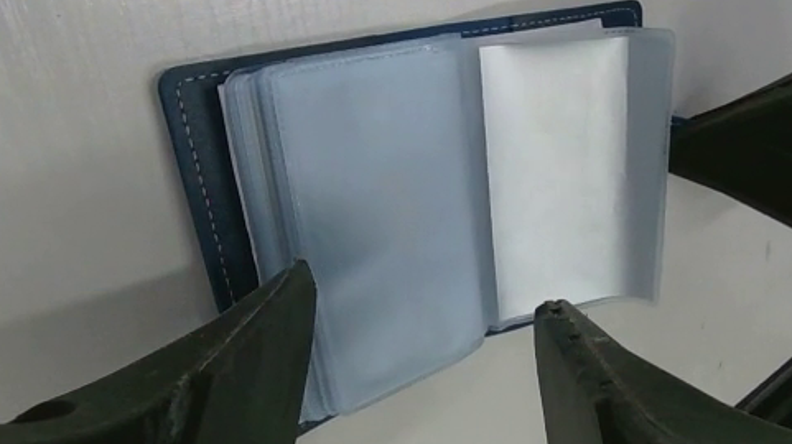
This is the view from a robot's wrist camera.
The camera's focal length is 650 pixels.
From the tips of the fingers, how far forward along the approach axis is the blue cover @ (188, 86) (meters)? 0.038 m.
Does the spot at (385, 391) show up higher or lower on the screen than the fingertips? Lower.
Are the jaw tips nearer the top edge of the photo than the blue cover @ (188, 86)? No.
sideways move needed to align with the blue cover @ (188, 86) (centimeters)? 5.4 cm to the left.
